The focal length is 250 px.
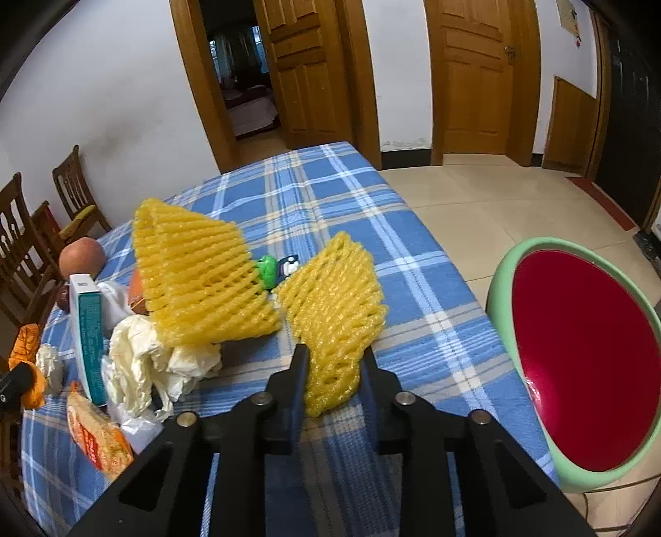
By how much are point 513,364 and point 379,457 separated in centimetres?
8.8

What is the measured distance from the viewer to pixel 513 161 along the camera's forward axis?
1.506 metres

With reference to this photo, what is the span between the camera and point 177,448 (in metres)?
0.050

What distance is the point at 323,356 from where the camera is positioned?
112 millimetres

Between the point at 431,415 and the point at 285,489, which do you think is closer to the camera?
the point at 431,415

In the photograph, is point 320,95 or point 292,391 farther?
point 320,95

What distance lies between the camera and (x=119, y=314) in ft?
0.413

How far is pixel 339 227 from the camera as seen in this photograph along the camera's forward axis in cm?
20.1

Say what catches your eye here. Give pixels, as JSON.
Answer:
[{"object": "yellow foam net", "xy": [334, 313]}]

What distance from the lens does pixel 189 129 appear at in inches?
42.57

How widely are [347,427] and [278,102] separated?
2.322m

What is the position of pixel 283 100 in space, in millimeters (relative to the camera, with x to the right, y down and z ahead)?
(-394, -1531, 1640)

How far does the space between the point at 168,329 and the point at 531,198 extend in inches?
70.20

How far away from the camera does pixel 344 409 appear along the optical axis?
11.3cm

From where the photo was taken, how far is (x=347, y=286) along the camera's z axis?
13.2 cm

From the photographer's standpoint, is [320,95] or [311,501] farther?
[320,95]

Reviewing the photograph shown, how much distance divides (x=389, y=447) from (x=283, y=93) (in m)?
2.256

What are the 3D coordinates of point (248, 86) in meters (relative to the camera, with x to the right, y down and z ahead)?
(-1.225, -2.936, 2.701)
